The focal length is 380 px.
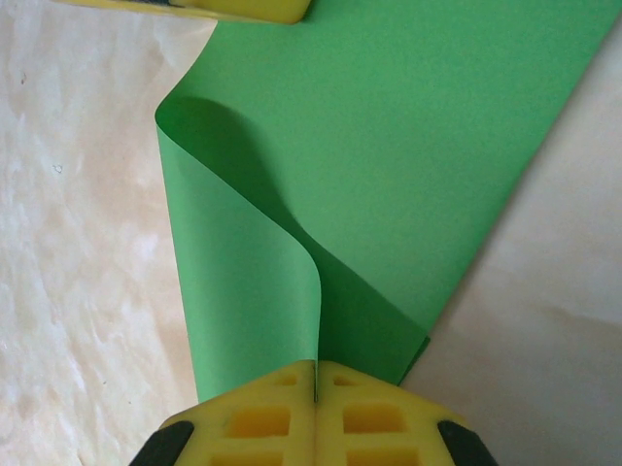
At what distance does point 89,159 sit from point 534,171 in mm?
157

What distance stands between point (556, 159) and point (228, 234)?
80mm

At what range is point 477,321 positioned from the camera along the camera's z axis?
0.259 ft

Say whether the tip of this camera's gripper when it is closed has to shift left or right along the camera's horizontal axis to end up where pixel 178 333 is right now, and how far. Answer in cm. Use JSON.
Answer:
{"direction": "left", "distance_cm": 4.5}

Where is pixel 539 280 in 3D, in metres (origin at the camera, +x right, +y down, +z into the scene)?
(0.044, 0.008, 0.073)

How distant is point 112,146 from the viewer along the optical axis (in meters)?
0.146

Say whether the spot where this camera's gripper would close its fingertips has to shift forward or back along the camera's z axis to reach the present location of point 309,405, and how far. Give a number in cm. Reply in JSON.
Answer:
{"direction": "back", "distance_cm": 2.4}

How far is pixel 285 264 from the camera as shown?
0.326ft

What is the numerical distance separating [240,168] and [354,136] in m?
0.035

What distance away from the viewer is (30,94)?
0.593ft

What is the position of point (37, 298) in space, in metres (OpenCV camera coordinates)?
(-0.128, 0.029, 0.177)

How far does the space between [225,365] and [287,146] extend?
64mm

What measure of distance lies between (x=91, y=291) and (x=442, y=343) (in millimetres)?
137

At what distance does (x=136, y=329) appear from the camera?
0.452 ft

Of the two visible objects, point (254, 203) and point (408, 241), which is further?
point (254, 203)

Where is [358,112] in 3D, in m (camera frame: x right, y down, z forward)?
(0.011, -0.029, 0.089)

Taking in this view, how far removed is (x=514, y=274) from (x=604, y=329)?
0.017 m

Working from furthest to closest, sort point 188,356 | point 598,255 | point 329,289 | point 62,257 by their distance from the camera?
point 62,257
point 188,356
point 329,289
point 598,255

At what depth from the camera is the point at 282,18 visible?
92 millimetres

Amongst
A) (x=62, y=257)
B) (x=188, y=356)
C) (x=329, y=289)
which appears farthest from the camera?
(x=62, y=257)

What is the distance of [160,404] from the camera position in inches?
5.15

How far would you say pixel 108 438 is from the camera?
14.7 centimetres

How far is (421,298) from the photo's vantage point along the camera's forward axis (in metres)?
0.083

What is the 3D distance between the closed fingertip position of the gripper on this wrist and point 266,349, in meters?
0.016

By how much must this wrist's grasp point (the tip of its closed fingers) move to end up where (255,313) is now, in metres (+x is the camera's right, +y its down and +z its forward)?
(-0.016, -0.015, 0.010)

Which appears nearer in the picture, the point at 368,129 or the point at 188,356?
the point at 368,129

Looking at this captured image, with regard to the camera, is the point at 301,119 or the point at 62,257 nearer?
the point at 301,119
